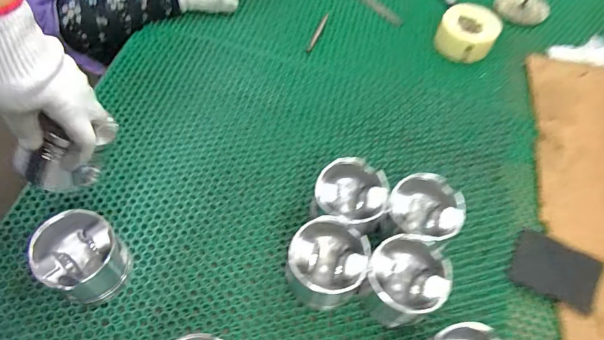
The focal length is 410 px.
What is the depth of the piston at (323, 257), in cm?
47.4
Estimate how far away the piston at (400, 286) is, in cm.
47.0
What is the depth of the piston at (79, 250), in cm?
45.5
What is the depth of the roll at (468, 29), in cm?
71.7
